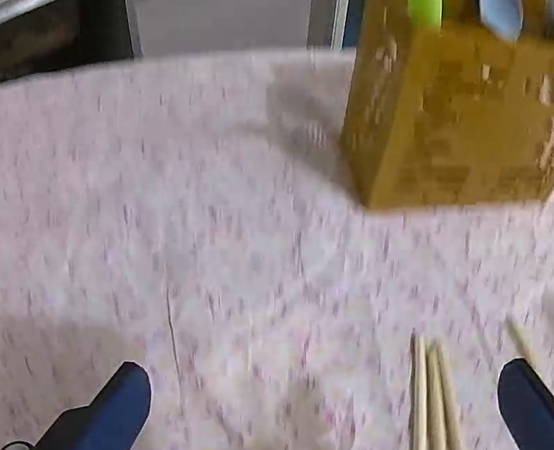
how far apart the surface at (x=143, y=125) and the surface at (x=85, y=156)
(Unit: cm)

About 5.2 centimeters

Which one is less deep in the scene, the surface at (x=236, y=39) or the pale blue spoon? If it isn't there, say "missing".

The pale blue spoon

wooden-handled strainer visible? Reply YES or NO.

NO

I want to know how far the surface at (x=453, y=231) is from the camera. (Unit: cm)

About 26.2 centimeters

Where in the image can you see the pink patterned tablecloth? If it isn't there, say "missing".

(x=185, y=256)

